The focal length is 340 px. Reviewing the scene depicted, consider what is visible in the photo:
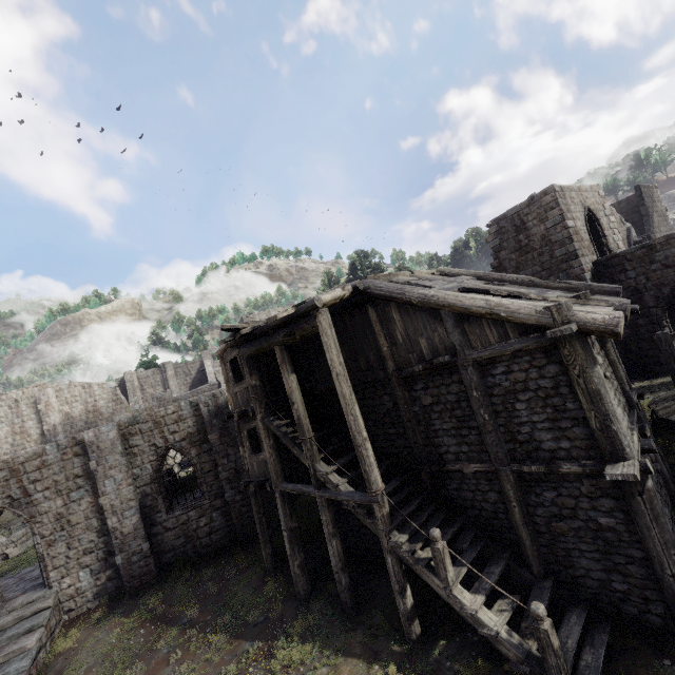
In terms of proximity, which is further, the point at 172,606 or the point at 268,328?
the point at 172,606

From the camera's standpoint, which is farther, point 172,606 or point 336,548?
point 172,606

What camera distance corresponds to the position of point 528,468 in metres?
7.72

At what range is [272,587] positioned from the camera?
12.7 meters

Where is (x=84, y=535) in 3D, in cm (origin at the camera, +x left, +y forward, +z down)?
(1127, 1505, 882)

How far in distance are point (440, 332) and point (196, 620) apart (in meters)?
13.9

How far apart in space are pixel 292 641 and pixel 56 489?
40.7 feet

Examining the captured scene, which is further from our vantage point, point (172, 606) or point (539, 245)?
point (539, 245)

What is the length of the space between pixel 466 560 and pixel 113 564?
15688mm

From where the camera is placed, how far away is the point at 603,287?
1037 centimetres

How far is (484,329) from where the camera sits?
8.52 metres

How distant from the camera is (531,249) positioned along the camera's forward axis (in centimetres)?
1969

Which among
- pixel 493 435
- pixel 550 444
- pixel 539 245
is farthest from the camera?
pixel 539 245

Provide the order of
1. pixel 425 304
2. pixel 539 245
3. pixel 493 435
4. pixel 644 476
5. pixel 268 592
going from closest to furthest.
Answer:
pixel 644 476 < pixel 493 435 < pixel 425 304 < pixel 268 592 < pixel 539 245

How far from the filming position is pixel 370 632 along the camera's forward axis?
30.6 feet

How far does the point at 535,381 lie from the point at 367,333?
197 inches

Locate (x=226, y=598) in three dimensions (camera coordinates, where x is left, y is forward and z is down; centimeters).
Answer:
(431, 1309, 1012)

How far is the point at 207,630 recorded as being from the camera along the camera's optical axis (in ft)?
39.4

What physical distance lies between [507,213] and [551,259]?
3806 mm

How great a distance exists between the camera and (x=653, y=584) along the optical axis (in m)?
6.90

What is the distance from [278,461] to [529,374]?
8.65 m

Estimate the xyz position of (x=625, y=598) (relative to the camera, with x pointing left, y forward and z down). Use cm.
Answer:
(-623, 729, 563)

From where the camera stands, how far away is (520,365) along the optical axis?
316 inches
